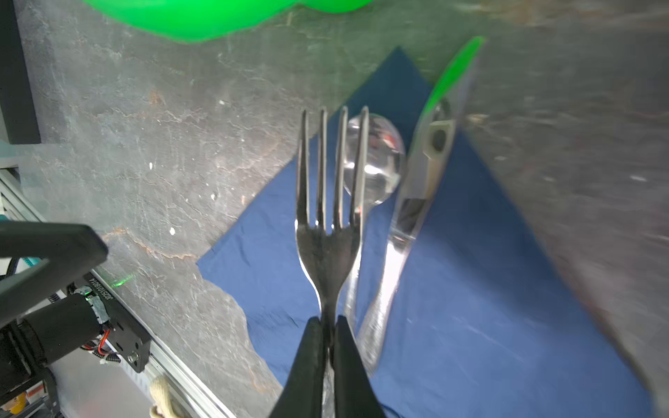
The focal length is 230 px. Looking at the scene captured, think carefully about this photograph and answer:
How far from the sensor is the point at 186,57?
170mm

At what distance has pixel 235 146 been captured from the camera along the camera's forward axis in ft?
0.556

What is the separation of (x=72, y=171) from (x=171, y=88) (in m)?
0.217

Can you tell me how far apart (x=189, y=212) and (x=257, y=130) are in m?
0.105

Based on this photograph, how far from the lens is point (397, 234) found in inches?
5.19

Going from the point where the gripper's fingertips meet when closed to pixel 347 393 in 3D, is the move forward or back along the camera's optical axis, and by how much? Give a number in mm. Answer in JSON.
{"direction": "back", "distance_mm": 35}

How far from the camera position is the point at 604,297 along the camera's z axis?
0.336ft

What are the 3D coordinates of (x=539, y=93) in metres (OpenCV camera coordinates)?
(0.087, -0.041, 0.096)

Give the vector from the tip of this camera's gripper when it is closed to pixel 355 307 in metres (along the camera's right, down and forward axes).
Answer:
(0.018, 0.015, 0.059)

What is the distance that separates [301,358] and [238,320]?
0.169 m

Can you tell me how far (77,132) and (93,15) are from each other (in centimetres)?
12.1

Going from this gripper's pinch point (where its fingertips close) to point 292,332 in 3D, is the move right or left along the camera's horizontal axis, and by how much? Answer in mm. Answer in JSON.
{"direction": "left", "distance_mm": 27}

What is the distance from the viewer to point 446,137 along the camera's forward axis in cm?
11.3

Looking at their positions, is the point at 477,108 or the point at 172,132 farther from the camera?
the point at 172,132

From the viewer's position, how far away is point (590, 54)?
88 mm

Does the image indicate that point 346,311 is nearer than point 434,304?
No

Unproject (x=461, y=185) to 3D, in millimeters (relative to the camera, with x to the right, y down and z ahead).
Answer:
(64, -7, 113)

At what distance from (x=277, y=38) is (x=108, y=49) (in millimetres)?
179

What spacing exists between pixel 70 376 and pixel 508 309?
0.761m

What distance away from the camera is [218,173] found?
18.2cm

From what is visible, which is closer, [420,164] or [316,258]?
[316,258]

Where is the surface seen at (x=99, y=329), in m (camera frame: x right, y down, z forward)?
(-0.299, 0.158, 0.305)

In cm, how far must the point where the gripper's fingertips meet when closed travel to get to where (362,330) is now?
7.2

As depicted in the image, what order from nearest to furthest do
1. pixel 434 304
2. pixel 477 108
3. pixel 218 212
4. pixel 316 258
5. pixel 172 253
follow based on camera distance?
pixel 316 258 < pixel 477 108 < pixel 434 304 < pixel 218 212 < pixel 172 253

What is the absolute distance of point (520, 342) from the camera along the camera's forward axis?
0.382 feet

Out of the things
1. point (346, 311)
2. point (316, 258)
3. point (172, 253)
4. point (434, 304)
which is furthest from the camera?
point (172, 253)

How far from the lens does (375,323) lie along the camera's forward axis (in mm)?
150
